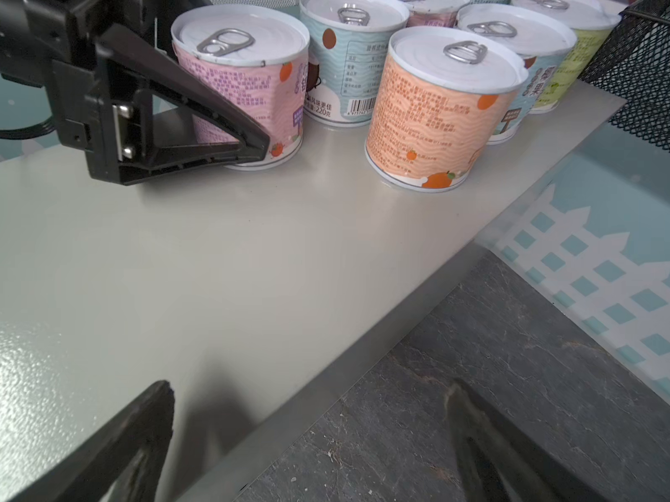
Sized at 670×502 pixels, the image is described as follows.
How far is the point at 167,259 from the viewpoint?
0.442 feet

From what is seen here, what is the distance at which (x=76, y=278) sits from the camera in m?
0.123

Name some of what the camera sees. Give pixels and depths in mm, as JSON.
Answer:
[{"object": "pink can", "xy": [245, 73], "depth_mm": 136}]

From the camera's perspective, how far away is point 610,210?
49.4 cm

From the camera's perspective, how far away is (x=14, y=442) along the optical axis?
90mm

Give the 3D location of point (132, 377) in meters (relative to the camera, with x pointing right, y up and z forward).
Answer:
(-0.081, -0.047, 0.106)

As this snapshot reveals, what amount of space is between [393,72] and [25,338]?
0.209 m

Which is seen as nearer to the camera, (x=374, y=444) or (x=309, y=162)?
(x=309, y=162)

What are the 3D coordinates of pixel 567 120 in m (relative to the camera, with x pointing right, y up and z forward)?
(0.199, 0.106, 0.259)

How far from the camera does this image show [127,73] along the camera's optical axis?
108 mm

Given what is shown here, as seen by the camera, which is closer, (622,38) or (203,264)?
(203,264)

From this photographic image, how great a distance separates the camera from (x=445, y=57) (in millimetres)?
162

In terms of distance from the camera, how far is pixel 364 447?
410 millimetres

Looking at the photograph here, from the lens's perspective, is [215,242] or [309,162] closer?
[215,242]

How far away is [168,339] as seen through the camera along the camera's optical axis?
0.115 metres

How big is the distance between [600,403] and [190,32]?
2.273 ft

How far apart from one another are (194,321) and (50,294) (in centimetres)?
6.8

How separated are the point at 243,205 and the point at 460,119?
125 mm
